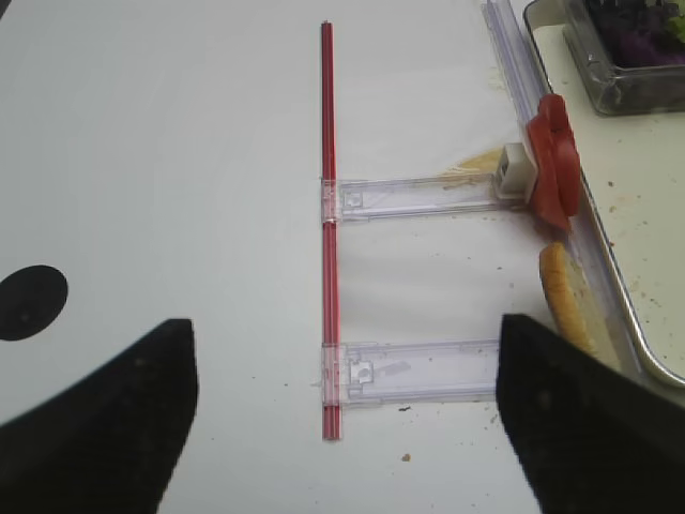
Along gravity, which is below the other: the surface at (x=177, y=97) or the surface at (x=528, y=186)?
The surface at (x=177, y=97)
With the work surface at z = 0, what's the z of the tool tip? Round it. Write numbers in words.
Twenty-one centimetres
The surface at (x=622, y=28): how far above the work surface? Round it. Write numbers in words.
Four centimetres
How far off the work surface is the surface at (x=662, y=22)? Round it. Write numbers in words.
Four centimetres
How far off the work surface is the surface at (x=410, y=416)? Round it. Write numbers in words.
Zero centimetres
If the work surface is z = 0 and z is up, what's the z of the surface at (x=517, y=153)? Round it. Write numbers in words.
Five centimetres
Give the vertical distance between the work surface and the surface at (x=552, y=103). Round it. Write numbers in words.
Seven centimetres
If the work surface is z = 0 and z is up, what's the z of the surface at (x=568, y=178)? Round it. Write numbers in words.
Five centimetres
